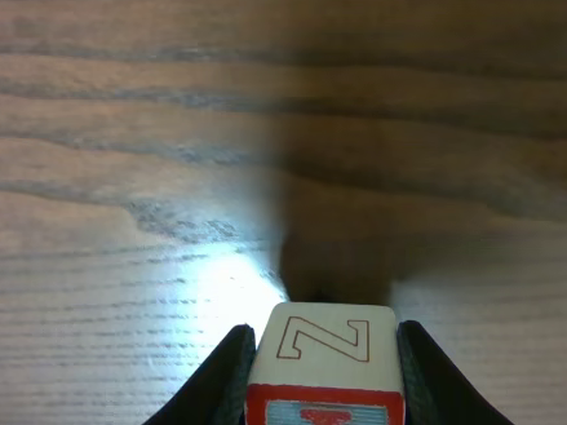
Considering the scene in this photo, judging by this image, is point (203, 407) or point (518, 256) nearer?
point (203, 407)

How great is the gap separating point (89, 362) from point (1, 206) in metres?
0.051

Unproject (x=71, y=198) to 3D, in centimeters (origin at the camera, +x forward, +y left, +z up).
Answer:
(11.6, 5.6, 0.4)

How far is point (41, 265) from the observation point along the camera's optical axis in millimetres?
123

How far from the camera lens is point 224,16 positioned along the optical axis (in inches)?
3.87

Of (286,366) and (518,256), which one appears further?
(518,256)

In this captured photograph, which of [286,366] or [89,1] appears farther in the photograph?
[89,1]

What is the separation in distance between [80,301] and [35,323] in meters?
0.017

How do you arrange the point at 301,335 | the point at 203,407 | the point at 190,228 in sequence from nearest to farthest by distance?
the point at 203,407 < the point at 301,335 < the point at 190,228

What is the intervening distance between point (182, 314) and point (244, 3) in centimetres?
8.3

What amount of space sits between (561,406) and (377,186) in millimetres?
83

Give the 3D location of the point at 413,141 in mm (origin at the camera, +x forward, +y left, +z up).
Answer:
(100, -32, 17)

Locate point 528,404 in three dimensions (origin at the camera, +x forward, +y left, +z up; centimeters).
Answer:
(11.4, -7.0, -5.5)

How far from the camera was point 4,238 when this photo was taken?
12.2 cm

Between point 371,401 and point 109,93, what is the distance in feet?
0.303

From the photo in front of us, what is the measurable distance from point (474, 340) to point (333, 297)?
0.040 meters

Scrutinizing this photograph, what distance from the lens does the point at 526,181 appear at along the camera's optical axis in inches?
3.87

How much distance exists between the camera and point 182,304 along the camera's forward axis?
0.394ft

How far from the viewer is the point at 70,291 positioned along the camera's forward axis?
124 mm

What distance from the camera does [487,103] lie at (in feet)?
0.312

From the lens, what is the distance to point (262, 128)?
4.09 inches

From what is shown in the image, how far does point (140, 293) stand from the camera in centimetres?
12.1

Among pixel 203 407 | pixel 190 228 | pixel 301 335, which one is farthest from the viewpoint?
pixel 190 228
